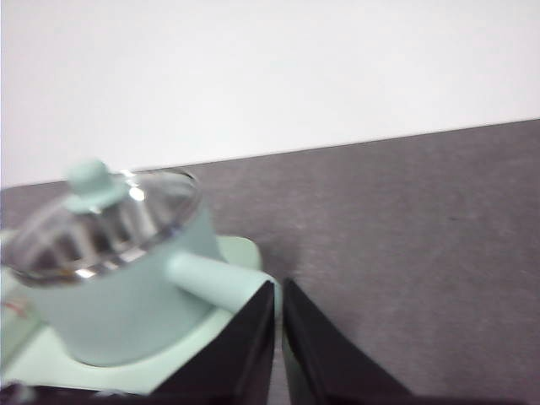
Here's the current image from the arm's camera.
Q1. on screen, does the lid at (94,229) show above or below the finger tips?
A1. Above

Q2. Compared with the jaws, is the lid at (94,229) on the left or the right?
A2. left

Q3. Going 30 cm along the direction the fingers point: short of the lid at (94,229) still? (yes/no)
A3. No

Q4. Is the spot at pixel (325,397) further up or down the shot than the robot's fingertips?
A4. Down

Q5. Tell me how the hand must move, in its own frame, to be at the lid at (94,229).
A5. 14.2 cm left, then 5.6 cm down, then 16.5 cm forward

